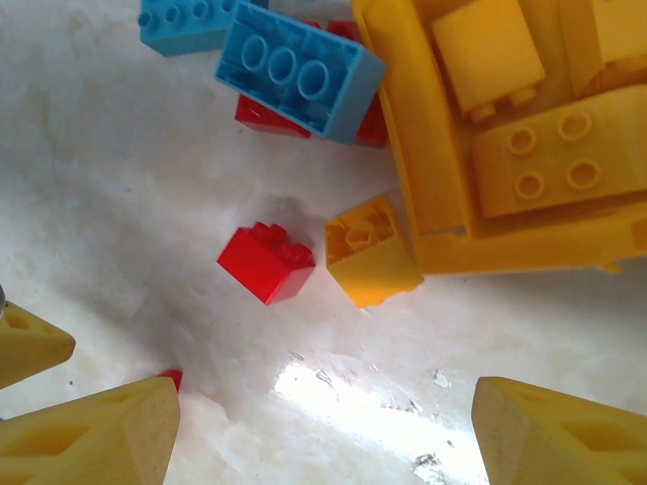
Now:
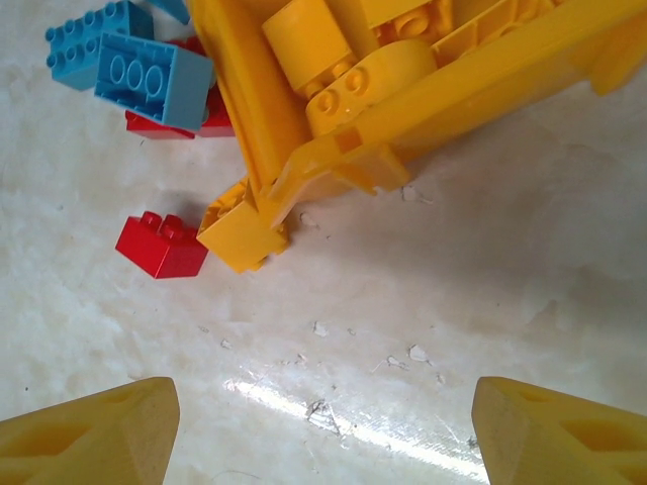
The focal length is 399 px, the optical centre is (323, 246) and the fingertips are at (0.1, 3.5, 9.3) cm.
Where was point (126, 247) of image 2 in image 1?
[232, 261]
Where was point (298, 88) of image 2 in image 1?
[468, 110]
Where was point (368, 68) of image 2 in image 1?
[596, 112]
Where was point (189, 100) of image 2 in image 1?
[354, 112]
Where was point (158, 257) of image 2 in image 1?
[273, 280]
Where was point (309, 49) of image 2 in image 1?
[492, 65]
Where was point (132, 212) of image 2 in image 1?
[220, 212]
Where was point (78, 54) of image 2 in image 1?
[181, 16]
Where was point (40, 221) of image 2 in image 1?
[101, 202]
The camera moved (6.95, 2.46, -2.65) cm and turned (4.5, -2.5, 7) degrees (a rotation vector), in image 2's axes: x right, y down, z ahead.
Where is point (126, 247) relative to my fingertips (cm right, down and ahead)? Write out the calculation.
In image 1: (232, 261)
Lens distortion: small
Corrected for the turn = (232, 261) rotated by (-4.5, 2.5, -7) degrees = (254, 302)
Shift in x = 254 - 126 = 128 px
Pixels from centre = 254 - 323 = -69 px
Depth = (focal length × move right - pixels from centre × move ahead) / shift = (399 × 6.95 - (-69) × (-2.65)) / 128 = (2773.05 - 182.85) / 128 = 2590.2 / 128 = 20.2 cm
Right of the camera = (x - centre x) × depth / focal length = (126 - 323) × 20.2 / 399 = -10.0 cm
Down from the camera = (y - centre y) × depth / focal length = (247 - 246) × 20.2 / 399 = 0.1 cm
Offset = (right, down, depth) - fingertips = (-10.0, 0.1, 20.2) - (0.1, 3.5, 9.3) = (-10.1, -3.4, 10.9) cm
Between the fingers? no
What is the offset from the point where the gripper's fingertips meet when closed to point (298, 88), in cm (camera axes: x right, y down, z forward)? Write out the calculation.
In image 1: (468, 110)
Lens distortion: small
Corrected for the turn = (468, 110) rotated by (-4.5, 2.5, -7) degrees = (468, 125)
Shift in x = 468 - 298 = 170 px
Pixels from centre = 468 - 323 = 145 px
Depth = (focal length × move right - pixels from centre × move ahead) / shift = (399 × 6.95 - 145 × (-2.65)) / 170 = (2773.05 - (-384.25)) / 170 = 3157.3 / 170 = 18.6 cm
Right of the camera = (x - centre x) × depth / focal length = (298 - 323) × 18.6 / 399 = -1.2 cm
Down from the camera = (y - centre y) × depth / focal length = (88 - 246) × 18.6 / 399 = -7.4 cm
Offset = (right, down, depth) - fingertips = (-1.2, -7.4, 18.6) - (0.1, 3.5, 9.3) = (-1.3, -10.9, 9.3) cm
Between the fingers? no
